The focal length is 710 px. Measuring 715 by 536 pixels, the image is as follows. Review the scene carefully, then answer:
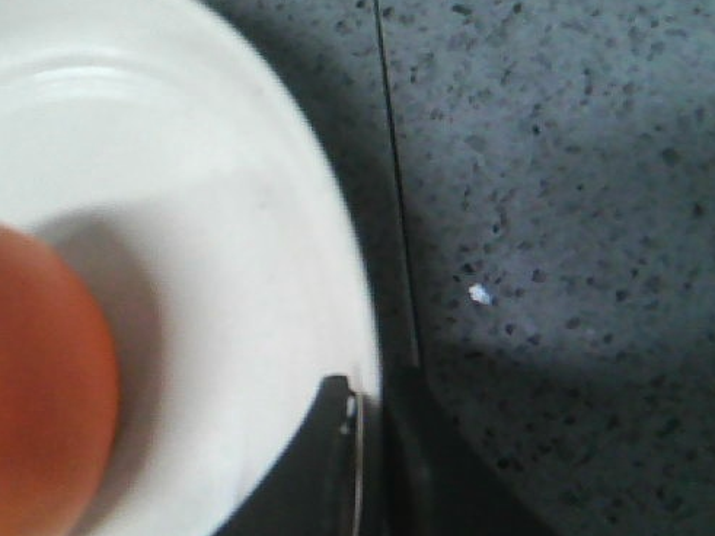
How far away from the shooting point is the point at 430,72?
14.6 centimetres

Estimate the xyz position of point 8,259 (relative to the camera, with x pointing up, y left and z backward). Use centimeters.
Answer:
(0.1, 5.9, -12.3)

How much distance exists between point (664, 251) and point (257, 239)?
76mm

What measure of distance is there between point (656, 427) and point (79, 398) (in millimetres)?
95

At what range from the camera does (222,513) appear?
0.08 meters

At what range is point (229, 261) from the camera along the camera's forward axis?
0.477ft

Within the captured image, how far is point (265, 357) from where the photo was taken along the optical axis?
137 mm

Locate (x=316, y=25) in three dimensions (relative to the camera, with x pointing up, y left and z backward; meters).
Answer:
(0.055, 0.009, -0.160)

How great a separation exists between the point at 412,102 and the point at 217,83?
4.2 cm

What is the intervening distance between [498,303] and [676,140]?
0.139 ft

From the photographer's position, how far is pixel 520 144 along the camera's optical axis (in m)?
0.14

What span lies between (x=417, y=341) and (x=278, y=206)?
0.04 m

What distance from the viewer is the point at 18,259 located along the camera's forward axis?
0.12m

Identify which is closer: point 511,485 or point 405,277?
point 511,485

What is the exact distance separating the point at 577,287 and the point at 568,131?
1.17 inches

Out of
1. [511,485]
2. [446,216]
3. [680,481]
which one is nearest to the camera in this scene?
[511,485]

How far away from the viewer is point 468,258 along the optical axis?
0.14 meters

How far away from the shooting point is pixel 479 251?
5.27 inches

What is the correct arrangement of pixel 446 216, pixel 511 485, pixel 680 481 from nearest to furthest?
pixel 511 485
pixel 680 481
pixel 446 216

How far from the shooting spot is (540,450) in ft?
0.40

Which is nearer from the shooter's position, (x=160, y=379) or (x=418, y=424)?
(x=418, y=424)

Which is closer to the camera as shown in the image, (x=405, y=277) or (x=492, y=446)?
(x=492, y=446)

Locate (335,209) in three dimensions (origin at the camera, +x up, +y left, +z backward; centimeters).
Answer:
(1.1, 0.4, -13.3)
